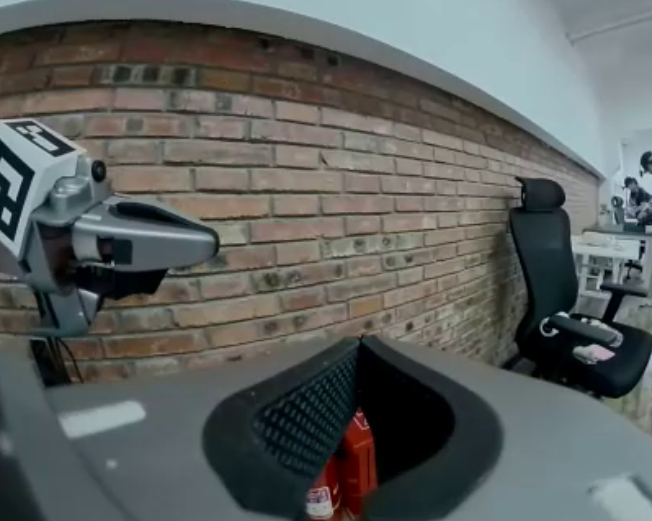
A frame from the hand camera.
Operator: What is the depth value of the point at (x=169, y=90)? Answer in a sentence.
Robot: The camera sees the point at (x=169, y=90) at a depth of 42.9cm.
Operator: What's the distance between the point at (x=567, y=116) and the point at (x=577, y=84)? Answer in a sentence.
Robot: The point at (x=567, y=116) and the point at (x=577, y=84) are 83.4cm apart.
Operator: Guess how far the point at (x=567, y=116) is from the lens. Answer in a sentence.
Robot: The z-distance from the camera to the point at (x=567, y=116) is 103.5cm.
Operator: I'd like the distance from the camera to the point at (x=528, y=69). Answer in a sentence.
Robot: The distance from the camera to the point at (x=528, y=69) is 74.5cm.
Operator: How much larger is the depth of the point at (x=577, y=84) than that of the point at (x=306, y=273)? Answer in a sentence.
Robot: The point at (x=577, y=84) is more remote from the camera than the point at (x=306, y=273) by 53.6cm.
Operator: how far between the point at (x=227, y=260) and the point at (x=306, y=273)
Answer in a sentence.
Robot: The point at (x=306, y=273) lies at a distance from the point at (x=227, y=260) of about 19.2cm.
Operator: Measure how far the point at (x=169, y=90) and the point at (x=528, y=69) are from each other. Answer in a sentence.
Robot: The point at (x=169, y=90) and the point at (x=528, y=69) are 150.1cm apart.
